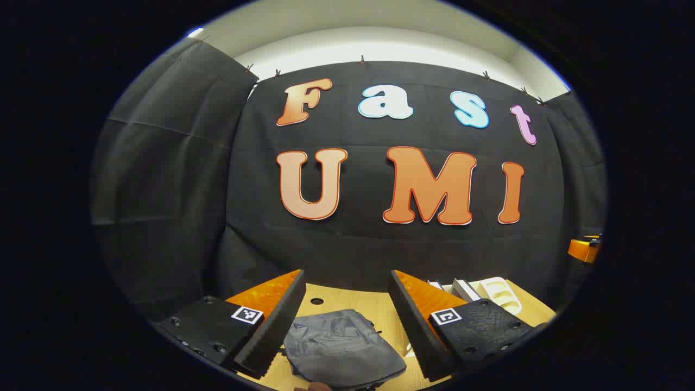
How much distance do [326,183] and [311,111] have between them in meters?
0.393

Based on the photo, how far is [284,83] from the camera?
2.397ft

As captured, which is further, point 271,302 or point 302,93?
point 302,93

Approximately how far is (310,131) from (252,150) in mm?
343

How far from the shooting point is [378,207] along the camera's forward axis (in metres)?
0.655

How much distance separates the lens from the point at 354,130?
0.653 metres

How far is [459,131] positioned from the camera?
559mm

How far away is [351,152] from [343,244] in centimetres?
42.8

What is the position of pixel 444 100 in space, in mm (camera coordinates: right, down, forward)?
(446, -515, 573)

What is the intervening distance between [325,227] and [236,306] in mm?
656

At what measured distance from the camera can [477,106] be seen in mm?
542

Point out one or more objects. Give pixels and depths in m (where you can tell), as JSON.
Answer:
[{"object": "grey schoolbag", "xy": [342, 350]}, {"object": "white bookshelf", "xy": [497, 293]}, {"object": "wooden table", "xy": [336, 298], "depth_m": 0.661}]

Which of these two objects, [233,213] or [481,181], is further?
[233,213]

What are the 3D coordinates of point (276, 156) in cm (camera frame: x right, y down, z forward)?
(-33.3, -23.0, 74.7)

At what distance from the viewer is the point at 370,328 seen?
1.395ft

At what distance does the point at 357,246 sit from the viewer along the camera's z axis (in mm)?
694

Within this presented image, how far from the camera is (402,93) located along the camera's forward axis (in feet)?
1.984

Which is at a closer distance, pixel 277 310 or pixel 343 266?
pixel 277 310
